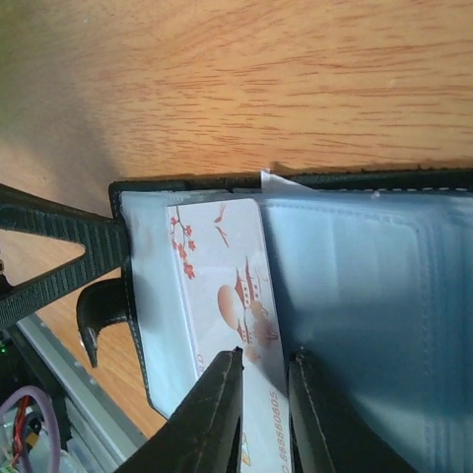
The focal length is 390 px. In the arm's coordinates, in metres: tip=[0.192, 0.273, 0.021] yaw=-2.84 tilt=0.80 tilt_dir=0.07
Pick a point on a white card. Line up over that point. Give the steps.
White card: pixel (219, 287)
Where the gripper would land: (270, 368)
Error right in the image: about -0.020 m
Error up in the image: about 0.016 m
Image right, in the arm's axes = (cos(yaw), sin(yaw)) = (cos(-2.84), sin(-2.84)) = (-0.955, -0.297)
Image up, in the arm's axes = (-sin(yaw), cos(yaw)) = (0.297, -0.955)
Move = error right * image right + error up * image up = -0.020 * (-0.955, -0.297) + 0.016 * (0.297, -0.955) = (0.024, -0.009) m
New position = tip + move = (0.192, 0.273) + (0.024, -0.009) = (0.216, 0.264) m
Distance to move = sqrt(0.024^2 + (-0.009)^2) = 0.026 m
Lined up already (within 0.02 m)? 0.026 >= 0.02, so no
